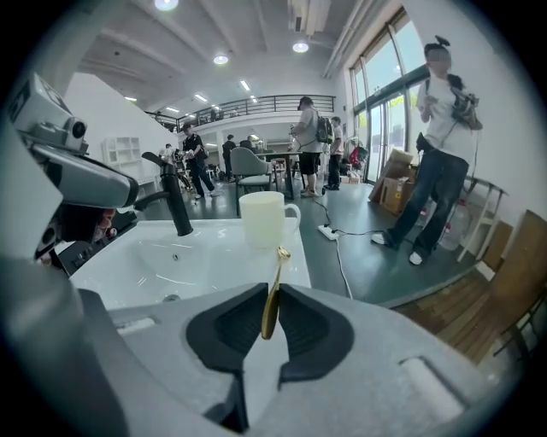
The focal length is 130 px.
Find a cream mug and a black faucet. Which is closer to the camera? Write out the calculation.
Cream mug: pixel (262, 210), depth: about 19.8 cm
Black faucet: pixel (167, 173), depth: about 23.6 cm
Depths: 19.8 < 23.6
Closer to the camera: cream mug
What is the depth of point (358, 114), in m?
3.253
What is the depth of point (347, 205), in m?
1.828
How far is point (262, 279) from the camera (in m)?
0.195
